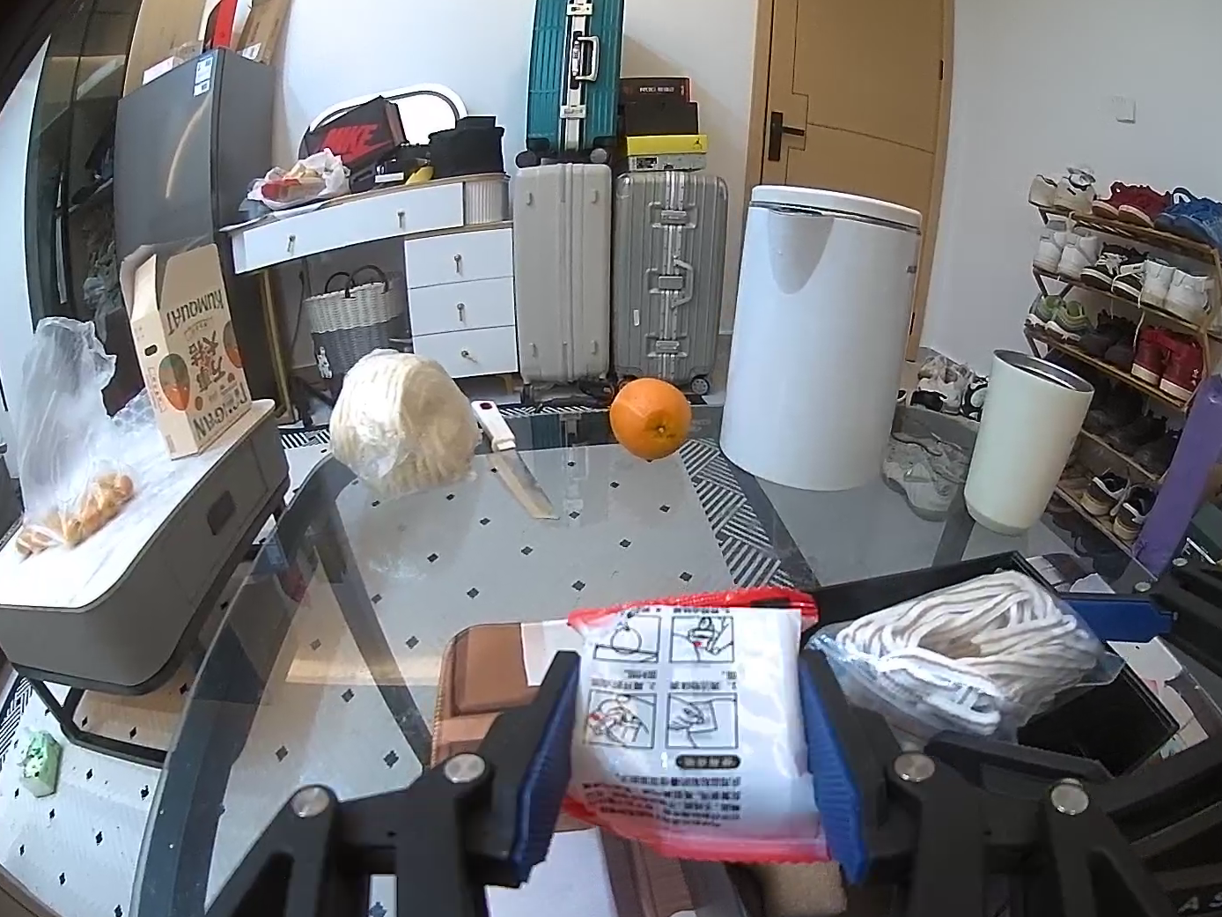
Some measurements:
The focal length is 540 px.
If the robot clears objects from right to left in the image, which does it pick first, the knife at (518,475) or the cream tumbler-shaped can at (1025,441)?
the cream tumbler-shaped can

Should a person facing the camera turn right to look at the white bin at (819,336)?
no

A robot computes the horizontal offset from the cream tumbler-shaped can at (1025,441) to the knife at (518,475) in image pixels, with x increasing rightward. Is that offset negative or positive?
negative

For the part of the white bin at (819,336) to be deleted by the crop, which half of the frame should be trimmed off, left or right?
right

